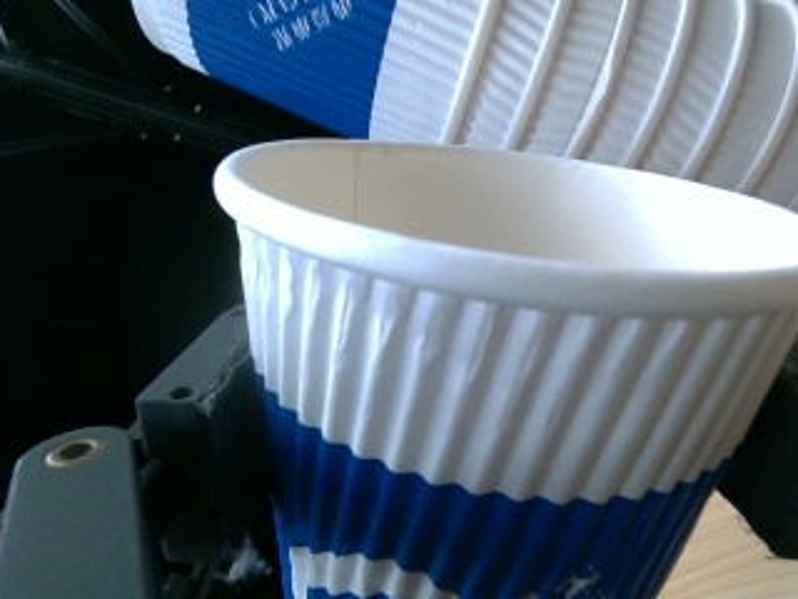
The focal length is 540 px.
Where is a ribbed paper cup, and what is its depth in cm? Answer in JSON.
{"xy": [524, 313], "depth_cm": 4.7}
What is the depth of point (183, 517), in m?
0.070
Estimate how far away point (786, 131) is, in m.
0.133
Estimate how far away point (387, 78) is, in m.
0.136
